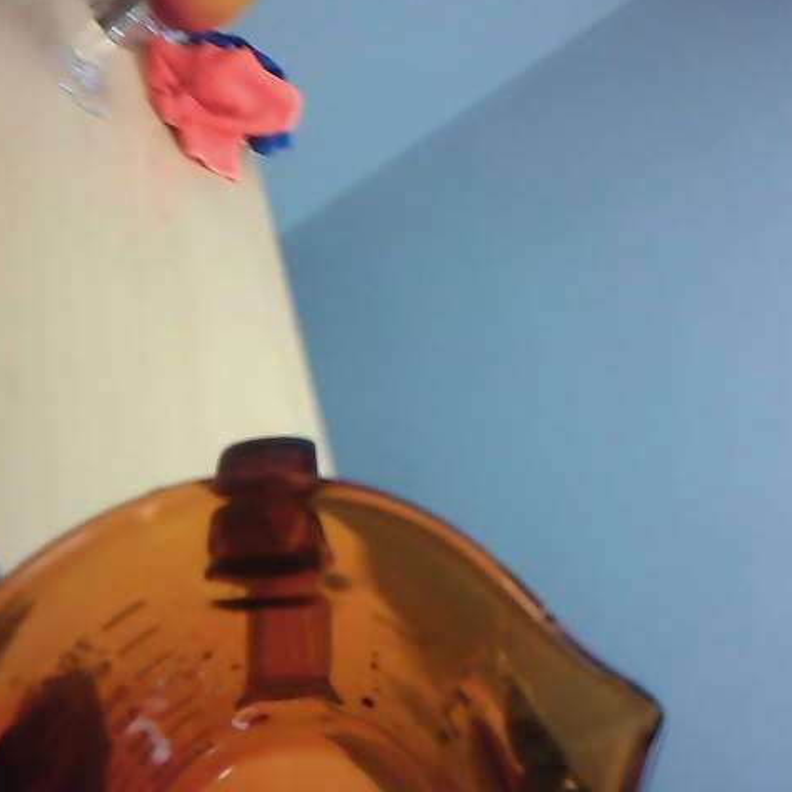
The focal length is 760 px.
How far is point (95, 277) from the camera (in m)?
0.56
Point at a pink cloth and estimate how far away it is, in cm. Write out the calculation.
Location: (212, 92)
Endpoints: (176, 138), (249, 51)
Size in the image = √((249 − 176)² + (138 − 51)²) = 114 px
True size ≈ 11.8 cm
Distance = focal length × true size / size in the image = 760 × 11.8 / 114 = 78.7 cm
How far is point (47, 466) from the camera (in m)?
0.44
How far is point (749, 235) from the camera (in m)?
1.74
